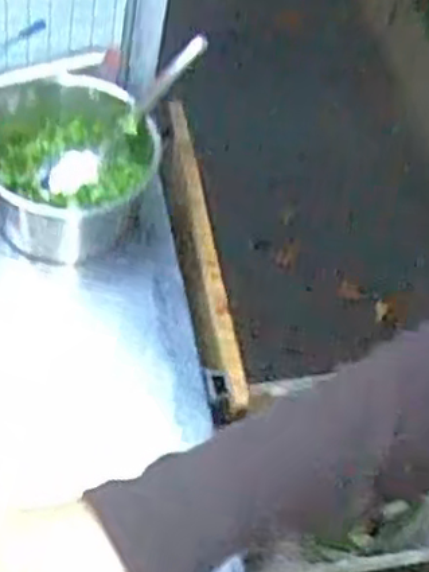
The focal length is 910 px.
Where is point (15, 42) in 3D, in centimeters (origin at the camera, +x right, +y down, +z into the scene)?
(-15.6, -19.2, 70.0)

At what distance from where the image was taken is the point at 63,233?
67.1 cm

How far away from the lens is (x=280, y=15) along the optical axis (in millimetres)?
701

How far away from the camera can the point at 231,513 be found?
1.404 ft

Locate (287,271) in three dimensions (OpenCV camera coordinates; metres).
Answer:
(0.067, -0.014, 0.875)

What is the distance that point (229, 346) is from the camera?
27.40 inches

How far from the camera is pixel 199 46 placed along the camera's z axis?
662 millimetres

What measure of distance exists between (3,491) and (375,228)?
1.372 ft

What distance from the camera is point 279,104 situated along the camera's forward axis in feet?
2.545

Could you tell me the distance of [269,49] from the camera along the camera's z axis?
0.731 meters

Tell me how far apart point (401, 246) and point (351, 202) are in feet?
0.210

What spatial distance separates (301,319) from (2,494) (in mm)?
331

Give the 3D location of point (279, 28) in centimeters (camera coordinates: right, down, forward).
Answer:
(4.9, -20.0, 71.7)

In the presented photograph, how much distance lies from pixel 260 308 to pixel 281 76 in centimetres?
24.4

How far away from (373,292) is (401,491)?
47.1 centimetres

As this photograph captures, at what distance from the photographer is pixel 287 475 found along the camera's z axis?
16.76 inches

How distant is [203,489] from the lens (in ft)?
1.404

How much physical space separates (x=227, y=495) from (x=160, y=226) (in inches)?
13.59
